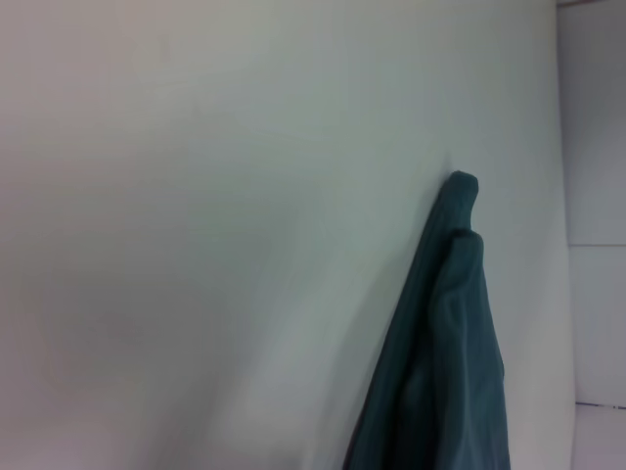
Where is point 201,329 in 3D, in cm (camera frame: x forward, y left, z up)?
(14.2, 2.5, -2.2)

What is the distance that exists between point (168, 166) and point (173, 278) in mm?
25

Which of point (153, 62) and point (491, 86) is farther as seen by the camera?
point (491, 86)

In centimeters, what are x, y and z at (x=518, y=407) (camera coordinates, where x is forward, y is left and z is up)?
(55.0, -19.4, -15.5)

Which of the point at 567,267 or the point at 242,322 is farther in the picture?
the point at 567,267

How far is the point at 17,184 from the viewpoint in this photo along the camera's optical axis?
0.326ft

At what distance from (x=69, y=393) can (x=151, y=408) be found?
0.022m

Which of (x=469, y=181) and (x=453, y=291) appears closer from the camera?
(x=453, y=291)

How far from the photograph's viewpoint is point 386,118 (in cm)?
25.2

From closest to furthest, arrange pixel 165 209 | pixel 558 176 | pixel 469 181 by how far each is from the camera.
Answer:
pixel 165 209 → pixel 469 181 → pixel 558 176

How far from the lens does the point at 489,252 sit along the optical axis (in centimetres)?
43.4

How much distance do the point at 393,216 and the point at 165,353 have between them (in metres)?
0.150

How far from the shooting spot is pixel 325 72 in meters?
0.200

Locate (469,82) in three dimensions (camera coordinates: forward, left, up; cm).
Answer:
(38.0, -10.4, 9.9)

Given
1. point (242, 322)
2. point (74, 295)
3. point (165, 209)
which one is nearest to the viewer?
point (74, 295)

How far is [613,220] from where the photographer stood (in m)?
0.932

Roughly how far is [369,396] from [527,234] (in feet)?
1.380

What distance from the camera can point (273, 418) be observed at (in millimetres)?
171

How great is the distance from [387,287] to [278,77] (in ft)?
0.374

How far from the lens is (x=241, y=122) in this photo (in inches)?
6.16

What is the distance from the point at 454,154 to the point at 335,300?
17.5 cm

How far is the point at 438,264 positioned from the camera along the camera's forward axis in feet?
0.973

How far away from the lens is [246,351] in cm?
15.9
